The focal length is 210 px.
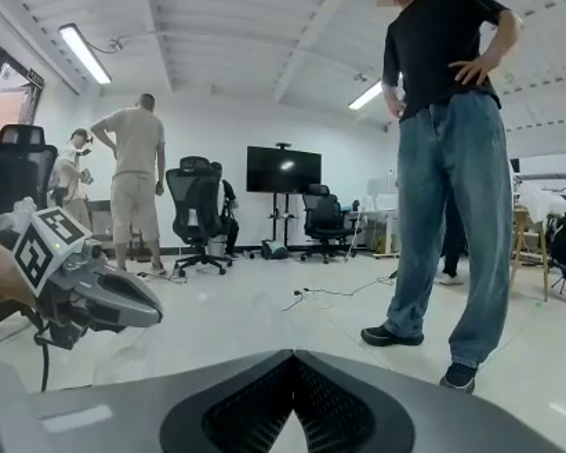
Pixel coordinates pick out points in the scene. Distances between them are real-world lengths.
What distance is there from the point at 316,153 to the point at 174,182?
7.871ft

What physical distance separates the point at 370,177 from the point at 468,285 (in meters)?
3.024

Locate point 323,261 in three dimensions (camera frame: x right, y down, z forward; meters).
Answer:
(0.543, 0.465, 2.704)

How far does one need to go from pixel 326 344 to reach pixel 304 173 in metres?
2.939

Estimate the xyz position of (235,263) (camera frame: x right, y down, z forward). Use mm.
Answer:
(-620, 464, 2624)

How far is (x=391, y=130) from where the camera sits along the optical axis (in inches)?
168.33

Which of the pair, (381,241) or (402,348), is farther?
(381,241)

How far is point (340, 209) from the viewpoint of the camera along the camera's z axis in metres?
3.406

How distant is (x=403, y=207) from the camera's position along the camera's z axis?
0.684m

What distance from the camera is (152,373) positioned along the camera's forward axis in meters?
0.553

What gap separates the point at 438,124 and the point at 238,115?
349.9 centimetres

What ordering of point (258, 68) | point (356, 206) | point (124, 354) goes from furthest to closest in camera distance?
point (356, 206)
point (258, 68)
point (124, 354)

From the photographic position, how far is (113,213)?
1607 millimetres

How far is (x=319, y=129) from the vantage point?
12.465 feet

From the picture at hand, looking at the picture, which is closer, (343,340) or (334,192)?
(343,340)

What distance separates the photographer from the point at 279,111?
11.823 ft

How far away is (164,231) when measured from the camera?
312.4cm

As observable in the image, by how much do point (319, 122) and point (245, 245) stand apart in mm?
2690

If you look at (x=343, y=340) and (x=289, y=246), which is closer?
(x=343, y=340)

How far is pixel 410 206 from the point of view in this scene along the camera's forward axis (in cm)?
65.6

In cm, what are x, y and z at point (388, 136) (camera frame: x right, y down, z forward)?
(235.0, -211.1, 428.1)

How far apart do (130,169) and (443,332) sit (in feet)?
8.342

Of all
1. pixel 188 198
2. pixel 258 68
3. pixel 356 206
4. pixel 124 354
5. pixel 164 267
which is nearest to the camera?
pixel 124 354
